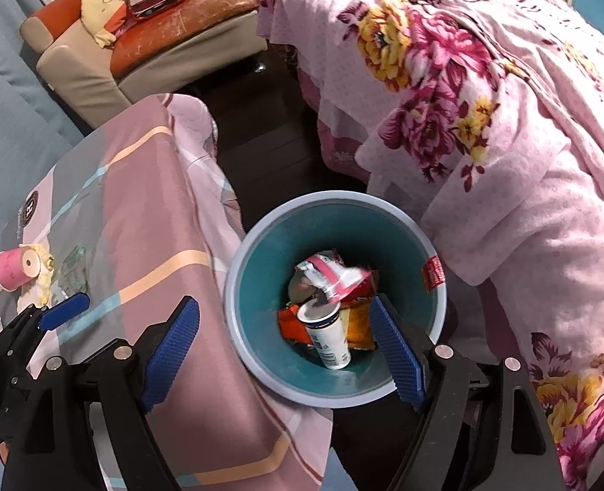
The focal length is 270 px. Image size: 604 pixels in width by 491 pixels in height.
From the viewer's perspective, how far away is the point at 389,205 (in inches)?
11.15

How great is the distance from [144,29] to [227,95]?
534mm

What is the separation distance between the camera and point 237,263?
28.4cm

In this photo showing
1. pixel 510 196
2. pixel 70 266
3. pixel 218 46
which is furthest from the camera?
pixel 218 46

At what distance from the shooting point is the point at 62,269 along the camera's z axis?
220mm

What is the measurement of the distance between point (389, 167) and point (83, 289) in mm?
411

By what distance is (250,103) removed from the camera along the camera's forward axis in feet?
3.351

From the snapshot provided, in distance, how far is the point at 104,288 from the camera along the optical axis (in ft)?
0.783

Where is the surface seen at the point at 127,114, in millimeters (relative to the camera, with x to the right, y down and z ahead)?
(-297, -222, 339)

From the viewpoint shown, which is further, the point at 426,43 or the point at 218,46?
the point at 218,46

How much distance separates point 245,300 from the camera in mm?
300

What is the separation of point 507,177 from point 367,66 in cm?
23.1

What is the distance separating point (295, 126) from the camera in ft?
3.115

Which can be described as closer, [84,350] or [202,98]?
[84,350]

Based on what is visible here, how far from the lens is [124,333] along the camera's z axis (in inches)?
8.65

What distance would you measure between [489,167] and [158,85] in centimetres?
115.1

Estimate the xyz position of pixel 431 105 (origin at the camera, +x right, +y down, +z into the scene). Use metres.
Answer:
(0.137, -0.141, 0.220)

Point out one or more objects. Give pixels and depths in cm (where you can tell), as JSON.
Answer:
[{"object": "pink snack wrapper", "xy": [332, 272], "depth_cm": 35.6}, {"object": "pink cup", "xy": [16, 269]}, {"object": "white cup", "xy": [327, 332], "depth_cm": 33.8}, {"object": "floral pink cover", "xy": [504, 126]}]
